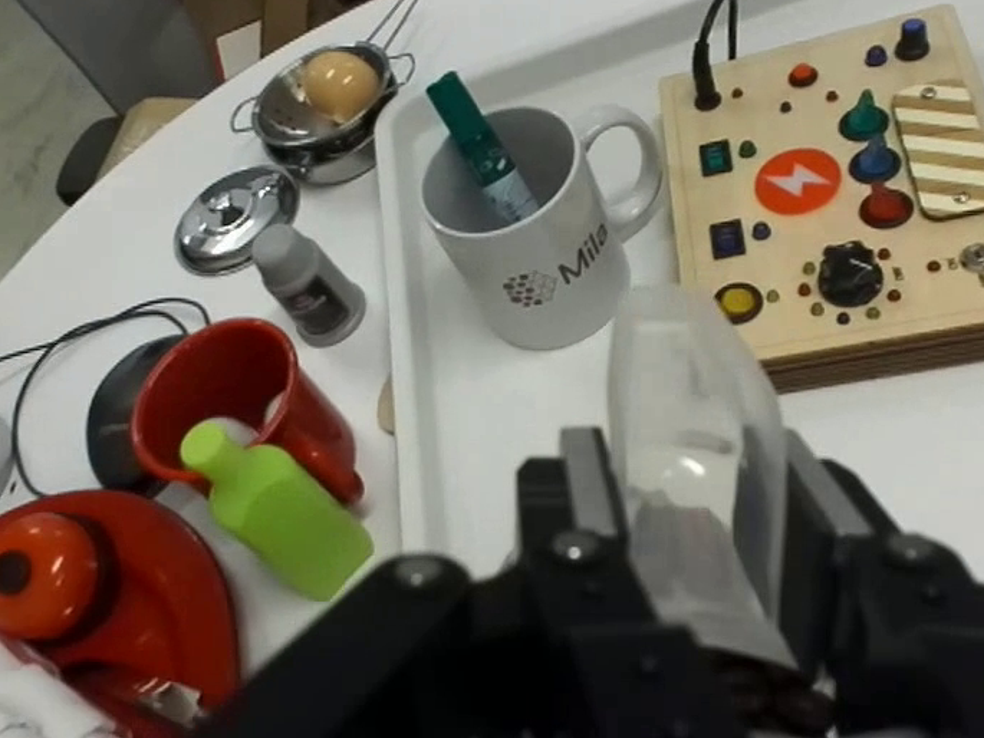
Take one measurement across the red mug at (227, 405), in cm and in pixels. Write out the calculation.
Physical size ≈ 10.1 cm
Edge pixels: (137, 397), (340, 416)
Size in the image = √((340 - 137)² + (416 - 397)²) = 204 px
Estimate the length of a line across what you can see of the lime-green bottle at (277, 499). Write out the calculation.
Physical size ≈ 4.2 cm
Edge pixels: (239, 540), (305, 470)
Size in the image = √((305 - 239)² + (540 - 470)²) = 96 px
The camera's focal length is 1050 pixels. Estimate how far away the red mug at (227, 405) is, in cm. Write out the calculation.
Distance = focal length · physical size / size in the image = 1050 · 10.1 / 204 = 52.0 cm
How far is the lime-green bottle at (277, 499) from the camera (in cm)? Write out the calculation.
Distance = focal length · physical size / size in the image = 1050 · 4.2 / 96 = 45.9 cm
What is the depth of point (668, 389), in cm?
17.0
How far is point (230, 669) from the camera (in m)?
0.501
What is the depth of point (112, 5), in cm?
108.4
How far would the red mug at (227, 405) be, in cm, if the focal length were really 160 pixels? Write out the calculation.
Distance = focal length · physical size / size in the image = 160 · 10.1 / 204 = 7.9 cm
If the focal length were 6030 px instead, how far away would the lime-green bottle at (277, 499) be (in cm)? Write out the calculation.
Distance = focal length · physical size / size in the image = 6030 · 4.2 / 96 = 263.8 cm
